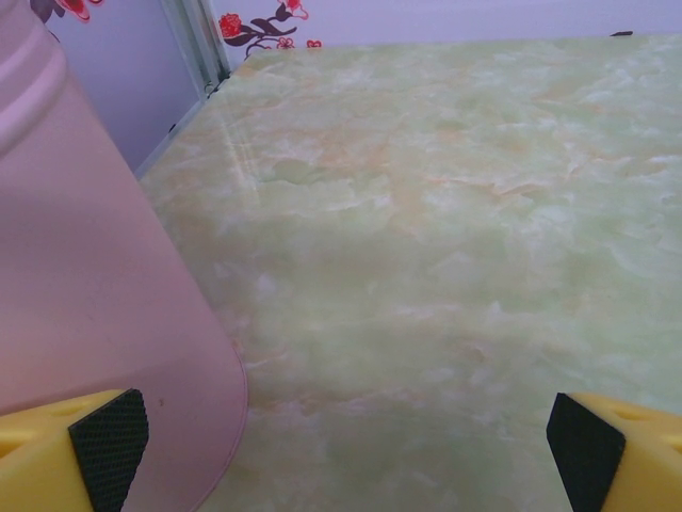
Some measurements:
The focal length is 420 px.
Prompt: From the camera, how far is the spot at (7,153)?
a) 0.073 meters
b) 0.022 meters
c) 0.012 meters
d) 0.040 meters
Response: a) 0.073 meters

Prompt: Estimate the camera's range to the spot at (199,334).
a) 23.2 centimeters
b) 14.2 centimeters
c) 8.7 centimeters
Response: b) 14.2 centimeters

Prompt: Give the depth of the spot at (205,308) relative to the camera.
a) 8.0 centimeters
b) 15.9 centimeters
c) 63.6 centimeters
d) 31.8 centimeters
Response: b) 15.9 centimeters

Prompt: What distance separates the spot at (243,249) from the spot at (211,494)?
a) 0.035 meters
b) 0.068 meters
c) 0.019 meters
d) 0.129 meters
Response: d) 0.129 meters

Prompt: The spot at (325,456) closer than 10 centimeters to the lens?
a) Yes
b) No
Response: b) No

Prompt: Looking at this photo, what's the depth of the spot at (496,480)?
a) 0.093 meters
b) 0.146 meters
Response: b) 0.146 meters

